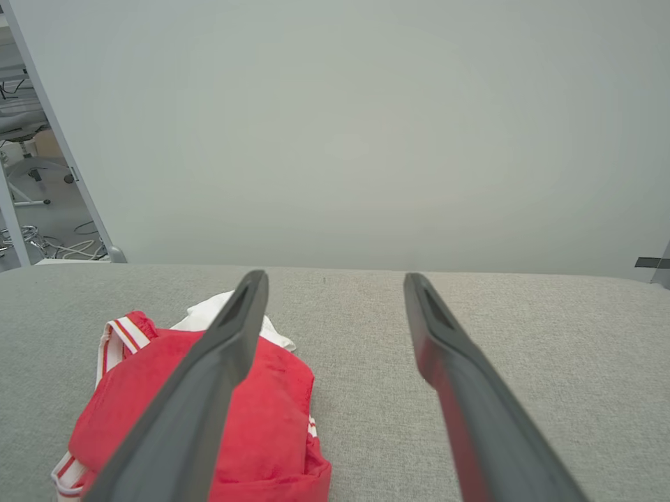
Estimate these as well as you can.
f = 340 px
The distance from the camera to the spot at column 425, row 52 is 49.9 cm.
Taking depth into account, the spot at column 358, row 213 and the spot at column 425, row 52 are 28.5 cm apart.
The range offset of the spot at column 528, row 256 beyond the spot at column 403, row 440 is 37.2 cm.
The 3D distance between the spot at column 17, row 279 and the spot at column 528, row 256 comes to 88.4 cm.
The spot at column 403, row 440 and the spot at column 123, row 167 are 76.5 cm apart.
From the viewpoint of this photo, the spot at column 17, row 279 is 53.5 cm away.
